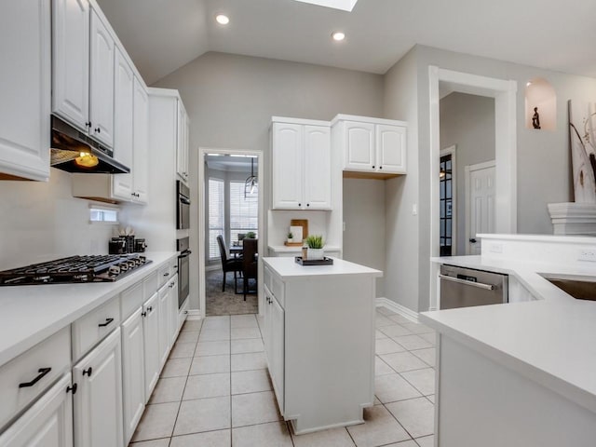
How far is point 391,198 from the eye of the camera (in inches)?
157

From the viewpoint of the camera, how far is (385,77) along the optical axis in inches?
165

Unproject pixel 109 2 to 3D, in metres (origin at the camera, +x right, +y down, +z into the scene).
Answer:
(-1.52, -1.78, 2.27)

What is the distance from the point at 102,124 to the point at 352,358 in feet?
6.94

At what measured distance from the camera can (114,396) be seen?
1276mm

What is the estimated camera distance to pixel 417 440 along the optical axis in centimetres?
159

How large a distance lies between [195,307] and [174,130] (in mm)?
2164

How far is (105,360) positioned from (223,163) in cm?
631

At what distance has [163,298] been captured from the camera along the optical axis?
2.26 meters

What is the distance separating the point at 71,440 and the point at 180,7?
3.37 m

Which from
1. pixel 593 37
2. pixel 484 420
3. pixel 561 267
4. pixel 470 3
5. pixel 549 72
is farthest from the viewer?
pixel 549 72

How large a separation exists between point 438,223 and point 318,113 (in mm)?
2181

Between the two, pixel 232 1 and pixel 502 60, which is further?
pixel 502 60

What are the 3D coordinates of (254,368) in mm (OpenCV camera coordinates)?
(-367, 1227, 2395)

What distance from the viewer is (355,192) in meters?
4.07

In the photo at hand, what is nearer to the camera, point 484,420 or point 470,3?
point 484,420

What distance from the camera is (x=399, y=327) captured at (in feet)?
10.9

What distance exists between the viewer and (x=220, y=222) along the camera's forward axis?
7250mm

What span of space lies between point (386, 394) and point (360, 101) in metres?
3.70

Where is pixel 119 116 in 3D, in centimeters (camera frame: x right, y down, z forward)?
(-132, -79, 210)

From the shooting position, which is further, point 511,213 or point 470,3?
point 511,213

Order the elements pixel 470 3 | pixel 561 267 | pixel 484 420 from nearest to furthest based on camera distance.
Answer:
pixel 484 420
pixel 561 267
pixel 470 3

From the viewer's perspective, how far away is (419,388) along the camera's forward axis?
6.87 ft
